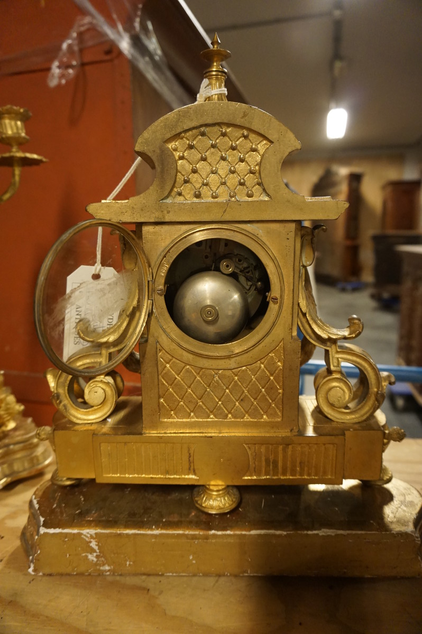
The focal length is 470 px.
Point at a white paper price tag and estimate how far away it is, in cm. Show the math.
Location: (91, 304)
Edges: (63, 358), (111, 267)
Size in pixels = √((111 − 63)² + (358 − 267)²) = 103 px
True size ≈ 8.4 cm
Distance from the camera = focal length × true size ÷ size in pixels = 470 × 8.4 ÷ 103 = 38.3 cm
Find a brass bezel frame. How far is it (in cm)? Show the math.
Location: (41, 290)
Edges: (76, 375), (101, 219)
Size in pixels = √((101 − 76)² + (375 − 219)²) = 158 px
True size ≈ 10.4 cm
Distance from the camera = focal length × true size ÷ size in pixels = 470 × 10.4 ÷ 158 = 30.9 cm
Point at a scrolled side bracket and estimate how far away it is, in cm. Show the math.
Location: (336, 354)
Edges: (302, 231), (361, 421)
Size in pixels = √((361 − 302)² + (421 − 231)²) = 199 px
True size ≈ 15.2 cm
Distance from the camera = focal length × true size ÷ size in pixels = 470 × 15.2 ÷ 199 = 35.9 cm
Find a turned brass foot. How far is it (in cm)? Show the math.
Location: (216, 498)
Edges: (192, 497), (240, 498)
Size in pixels = √((240 − 192)² + (498 − 497)²) = 48 px
True size ≈ 3.6 cm
Distance from the camera = focal length × true size ÷ size in pixels = 470 × 3.6 ÷ 48 = 35.2 cm
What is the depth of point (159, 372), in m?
0.345
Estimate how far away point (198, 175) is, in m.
0.326
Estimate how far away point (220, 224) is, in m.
0.328
